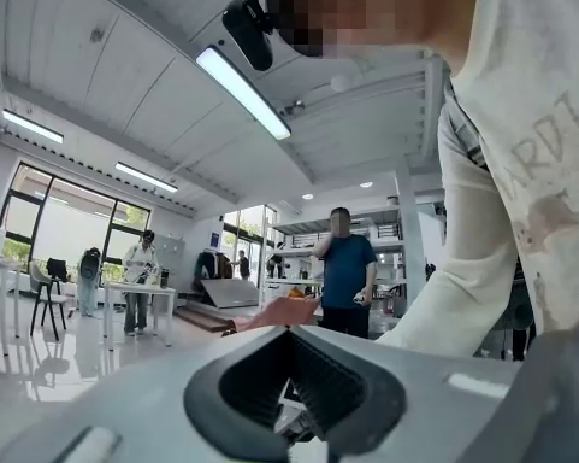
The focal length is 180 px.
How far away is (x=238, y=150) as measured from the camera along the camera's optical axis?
2654 millimetres

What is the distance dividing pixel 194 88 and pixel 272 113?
98.8 centimetres

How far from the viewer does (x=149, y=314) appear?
10.016 ft

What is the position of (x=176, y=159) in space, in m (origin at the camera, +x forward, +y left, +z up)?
(2.794, 2.000, 1.287)

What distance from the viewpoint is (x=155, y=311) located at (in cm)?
226.7

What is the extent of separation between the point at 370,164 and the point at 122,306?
5785 mm

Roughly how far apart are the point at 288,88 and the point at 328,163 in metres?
1.48

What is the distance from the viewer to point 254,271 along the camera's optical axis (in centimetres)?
678.6

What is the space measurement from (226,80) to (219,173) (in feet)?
7.14

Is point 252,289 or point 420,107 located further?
point 252,289

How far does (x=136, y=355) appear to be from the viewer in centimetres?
140.8

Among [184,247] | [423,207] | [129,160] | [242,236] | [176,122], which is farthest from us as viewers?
[423,207]

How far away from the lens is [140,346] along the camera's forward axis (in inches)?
63.99

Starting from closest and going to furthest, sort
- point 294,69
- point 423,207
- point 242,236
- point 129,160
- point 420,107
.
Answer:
point 294,69 < point 420,107 < point 129,160 < point 242,236 < point 423,207

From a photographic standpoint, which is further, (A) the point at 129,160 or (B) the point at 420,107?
(A) the point at 129,160

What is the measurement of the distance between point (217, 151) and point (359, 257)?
2.57m

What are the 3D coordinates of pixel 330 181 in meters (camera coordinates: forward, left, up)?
(3.098, -0.720, 0.880)

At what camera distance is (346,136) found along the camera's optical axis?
2.31m

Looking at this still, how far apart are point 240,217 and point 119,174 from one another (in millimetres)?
3952

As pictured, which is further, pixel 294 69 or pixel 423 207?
pixel 423 207

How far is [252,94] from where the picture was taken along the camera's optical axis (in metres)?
1.40

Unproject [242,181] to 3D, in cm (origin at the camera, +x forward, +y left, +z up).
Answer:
(355.8, 95.0, 102.2)

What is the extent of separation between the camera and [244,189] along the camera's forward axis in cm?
390.6
